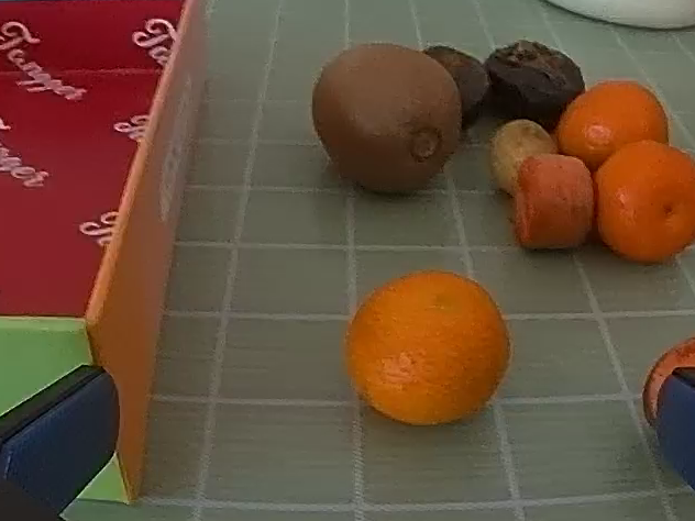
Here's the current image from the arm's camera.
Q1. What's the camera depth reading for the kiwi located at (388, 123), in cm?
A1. 27.1 cm

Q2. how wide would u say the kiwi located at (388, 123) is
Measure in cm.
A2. 5.1 cm

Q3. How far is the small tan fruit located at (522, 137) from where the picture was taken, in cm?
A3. 28.8 cm

